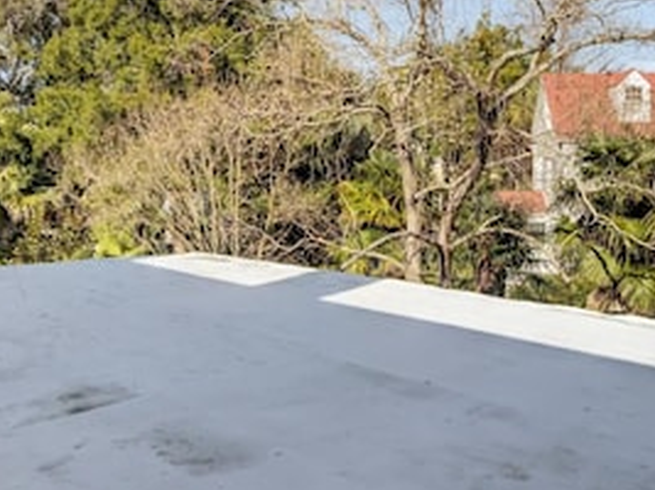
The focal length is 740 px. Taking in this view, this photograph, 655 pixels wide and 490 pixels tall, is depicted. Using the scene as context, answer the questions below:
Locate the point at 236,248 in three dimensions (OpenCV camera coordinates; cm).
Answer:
(-130, 3, 1055)

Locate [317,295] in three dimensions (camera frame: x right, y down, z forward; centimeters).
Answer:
(-8, 32, 504)

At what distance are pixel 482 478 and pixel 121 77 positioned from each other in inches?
484

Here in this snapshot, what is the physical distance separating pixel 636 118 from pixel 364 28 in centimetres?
435

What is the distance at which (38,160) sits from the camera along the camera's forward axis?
44.5 ft

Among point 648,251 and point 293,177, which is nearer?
point 648,251

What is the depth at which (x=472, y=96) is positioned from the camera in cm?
1022

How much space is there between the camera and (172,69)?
41.3 ft

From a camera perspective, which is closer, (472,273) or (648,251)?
(648,251)

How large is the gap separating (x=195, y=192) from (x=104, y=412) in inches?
313

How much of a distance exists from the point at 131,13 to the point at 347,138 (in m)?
5.35

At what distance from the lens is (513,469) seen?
234cm

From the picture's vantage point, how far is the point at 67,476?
2.17 meters

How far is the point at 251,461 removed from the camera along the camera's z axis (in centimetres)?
233

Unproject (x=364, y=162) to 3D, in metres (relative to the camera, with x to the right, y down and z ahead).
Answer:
(0.56, -1.32, 11.69)

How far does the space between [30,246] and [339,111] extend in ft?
17.5

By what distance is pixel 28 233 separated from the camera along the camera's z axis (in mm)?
11380

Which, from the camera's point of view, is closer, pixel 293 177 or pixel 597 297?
pixel 597 297

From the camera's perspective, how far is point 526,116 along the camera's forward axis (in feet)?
45.5

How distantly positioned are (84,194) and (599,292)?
7.73 m

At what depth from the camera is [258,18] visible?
11469 millimetres
